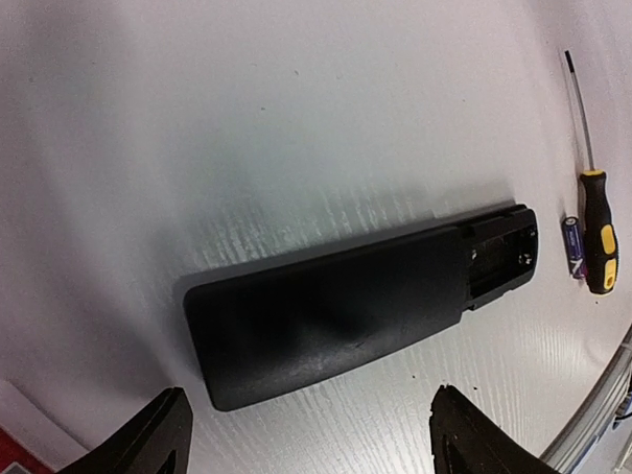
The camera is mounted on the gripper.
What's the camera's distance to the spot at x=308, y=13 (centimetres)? 9.8 centimetres, roughly.
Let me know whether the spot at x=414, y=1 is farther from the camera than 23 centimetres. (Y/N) N.
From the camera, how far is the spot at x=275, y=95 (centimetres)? That's 9.8 centimetres.
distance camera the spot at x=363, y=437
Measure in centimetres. Close to 13.0 centimetres.
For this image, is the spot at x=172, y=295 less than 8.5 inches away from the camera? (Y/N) Y.
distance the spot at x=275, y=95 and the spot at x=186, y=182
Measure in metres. Somewhere around 0.036 metres.
